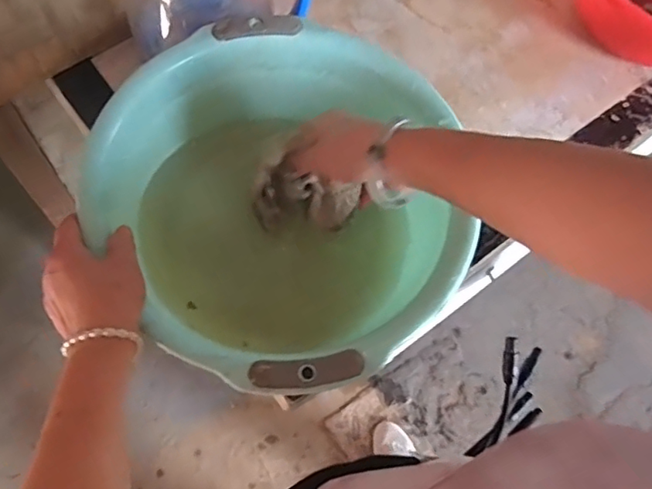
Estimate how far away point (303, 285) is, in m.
0.437
